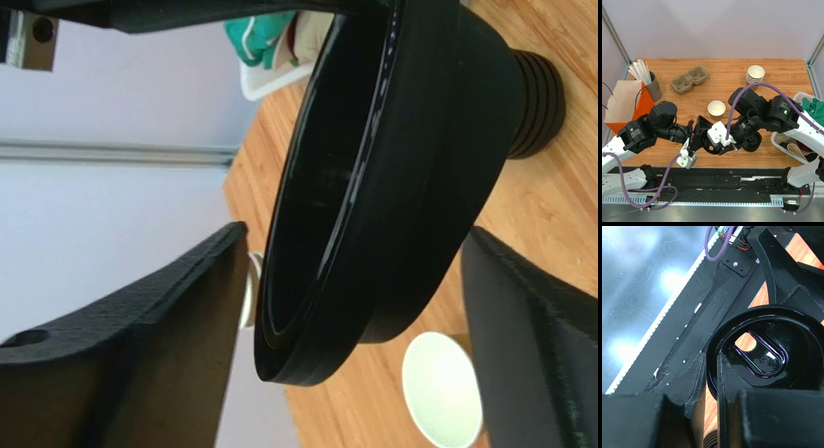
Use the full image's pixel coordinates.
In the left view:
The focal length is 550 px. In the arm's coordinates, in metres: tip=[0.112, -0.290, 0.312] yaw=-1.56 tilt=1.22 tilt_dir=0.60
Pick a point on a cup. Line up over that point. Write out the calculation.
Cup: at (443, 388)
Spot straight below the gripper: (355, 243)
Offset right in the picture ~ -0.223 m, ignoring height (the point only appears right of the landing spot because of the viewpoint)
Offset up in the picture ~ -0.156 m
Picture right, in the arm's axes = (cos(yaw), sin(yaw)) = (cos(-1.56), sin(-1.56)) = (0.011, -1.000)
Picture up, in the arm's axes = (-sin(yaw), cos(yaw)) = (1.000, 0.011)
Move = offset right * picture right + offset up * picture up = -0.223 * (0.011, -1.000) + (-0.156) * (1.000, 0.011) = (-0.158, 0.221) m
Target = tip + move = (0.112, -0.290) + (-0.158, 0.221) = (-0.046, -0.069) m
Length of the move = sqrt((-0.158)**2 + 0.221**2) = 0.272 m
Lined up before moving (within 0.02 m)? 0.272 >= 0.02, so no
